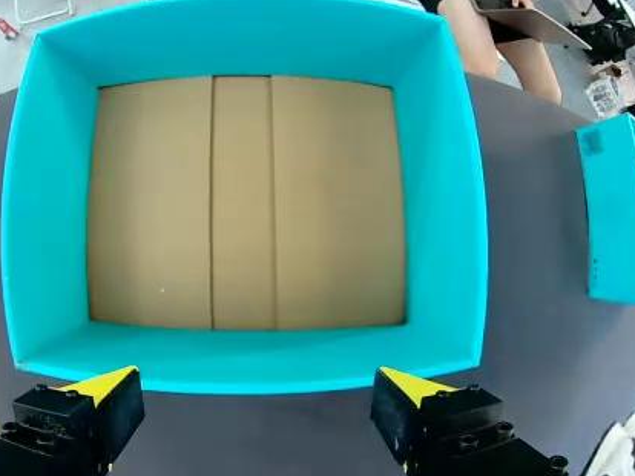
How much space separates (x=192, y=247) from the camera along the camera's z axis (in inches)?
12.29

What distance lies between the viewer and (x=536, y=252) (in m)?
0.406

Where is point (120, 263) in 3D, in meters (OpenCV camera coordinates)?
(-0.207, 0.026, 0.297)

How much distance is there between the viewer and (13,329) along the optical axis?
0.509ft

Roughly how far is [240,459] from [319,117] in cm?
41.2

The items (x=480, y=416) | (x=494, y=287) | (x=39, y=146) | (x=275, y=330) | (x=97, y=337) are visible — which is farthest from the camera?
(x=494, y=287)

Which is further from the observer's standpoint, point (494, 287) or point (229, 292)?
point (494, 287)

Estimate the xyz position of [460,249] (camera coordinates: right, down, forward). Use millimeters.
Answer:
(121, 8, 253)

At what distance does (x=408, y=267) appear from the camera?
0.351 metres

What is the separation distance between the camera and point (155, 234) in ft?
1.002

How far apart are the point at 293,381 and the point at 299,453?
0.707ft

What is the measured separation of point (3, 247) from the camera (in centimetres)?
15.8

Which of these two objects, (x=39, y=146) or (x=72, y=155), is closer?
(x=39, y=146)

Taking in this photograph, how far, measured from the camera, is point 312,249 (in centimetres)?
33.5

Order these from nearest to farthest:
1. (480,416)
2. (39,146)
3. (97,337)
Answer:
1. (480,416)
2. (39,146)
3. (97,337)

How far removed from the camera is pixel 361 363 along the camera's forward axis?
0.234m

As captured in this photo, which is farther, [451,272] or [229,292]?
[229,292]

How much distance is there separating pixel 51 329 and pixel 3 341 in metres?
0.193

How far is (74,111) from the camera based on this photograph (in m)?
0.249

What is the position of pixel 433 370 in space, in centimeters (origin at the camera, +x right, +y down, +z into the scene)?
(8.8, 9.5, 21.5)

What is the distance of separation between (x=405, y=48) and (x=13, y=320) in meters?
0.423

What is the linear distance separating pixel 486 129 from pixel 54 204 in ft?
1.724

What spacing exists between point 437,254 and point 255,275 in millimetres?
181
